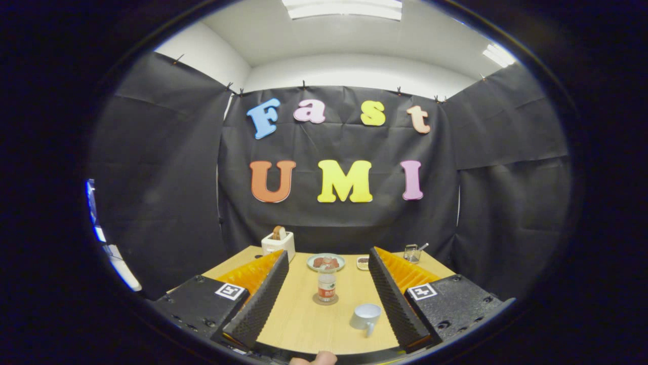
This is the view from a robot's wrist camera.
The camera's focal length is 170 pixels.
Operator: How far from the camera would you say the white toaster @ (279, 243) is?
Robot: ~696 mm
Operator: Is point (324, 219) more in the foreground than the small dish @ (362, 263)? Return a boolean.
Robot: False
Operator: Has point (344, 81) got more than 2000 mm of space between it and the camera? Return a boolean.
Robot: False
